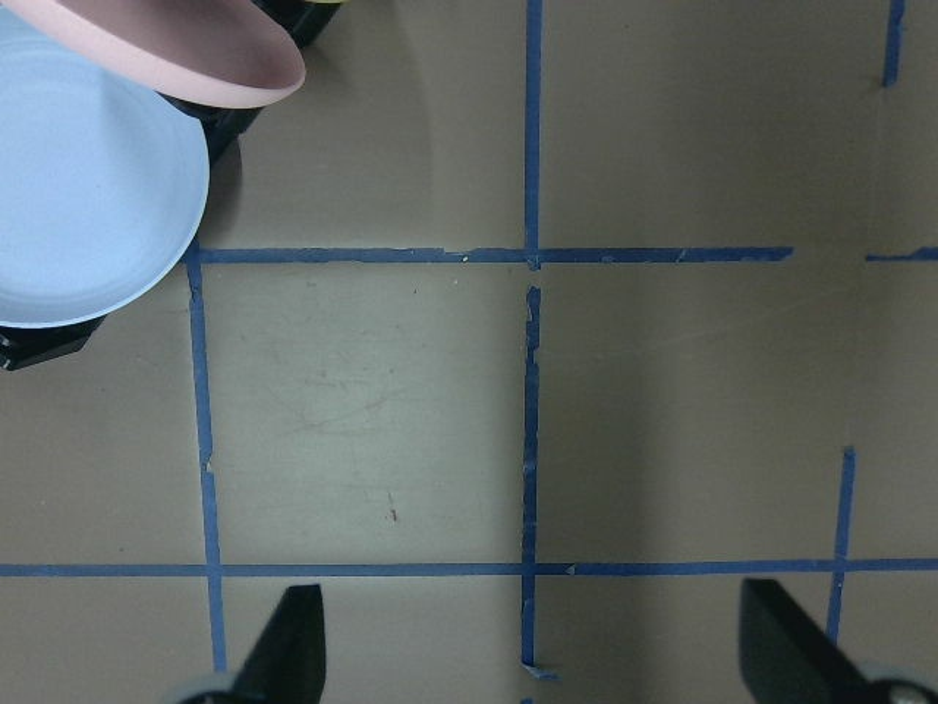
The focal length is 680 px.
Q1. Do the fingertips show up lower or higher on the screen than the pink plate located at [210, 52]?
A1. lower

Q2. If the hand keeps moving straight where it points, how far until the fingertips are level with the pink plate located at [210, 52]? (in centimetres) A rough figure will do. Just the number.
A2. 23

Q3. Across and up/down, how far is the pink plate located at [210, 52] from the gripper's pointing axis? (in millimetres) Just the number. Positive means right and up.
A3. (-156, 196)

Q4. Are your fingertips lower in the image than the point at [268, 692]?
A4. no

